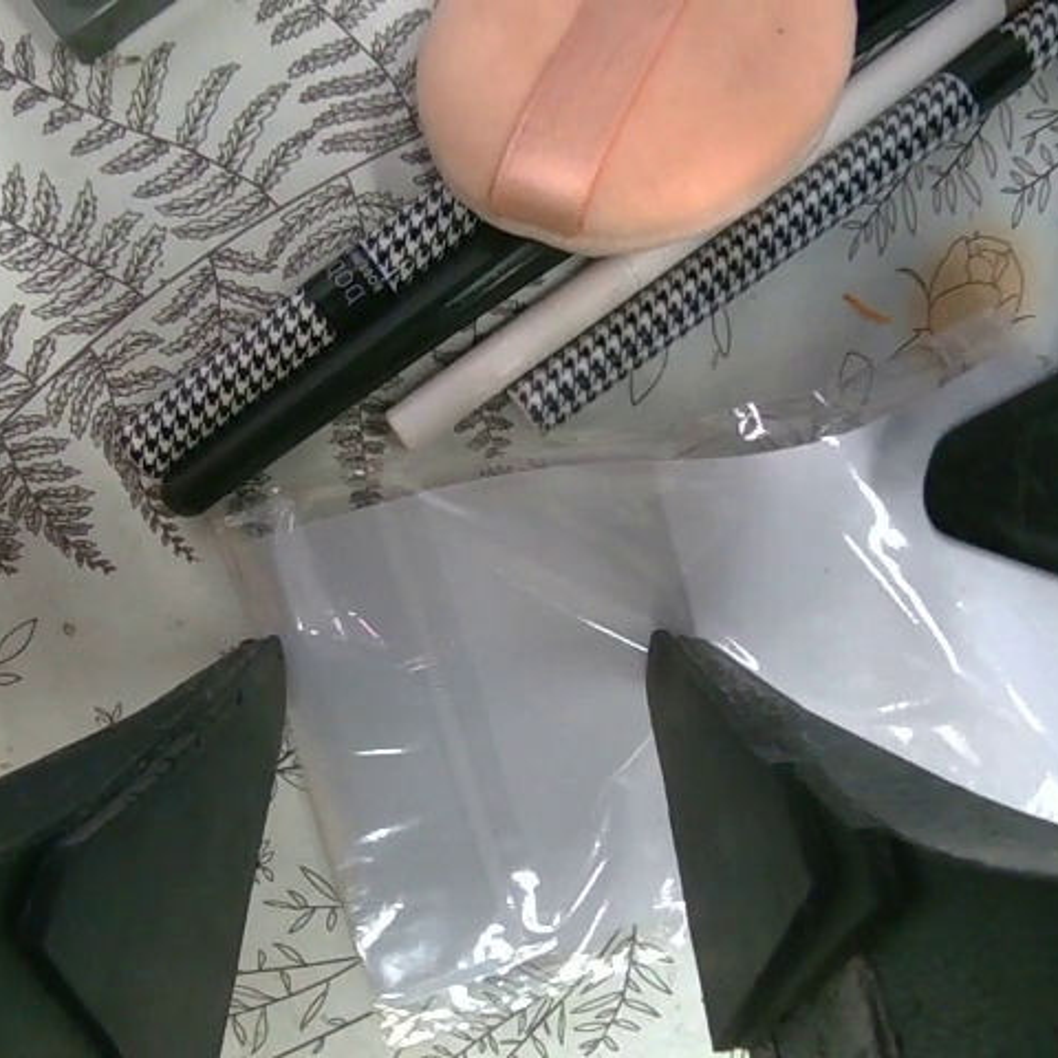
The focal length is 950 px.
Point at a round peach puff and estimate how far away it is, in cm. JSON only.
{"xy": [622, 100], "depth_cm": 12.2}
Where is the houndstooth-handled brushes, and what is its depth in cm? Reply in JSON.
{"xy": [252, 369], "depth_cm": 14.1}
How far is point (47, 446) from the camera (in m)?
0.146
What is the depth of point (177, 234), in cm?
14.4
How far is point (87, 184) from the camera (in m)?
0.142
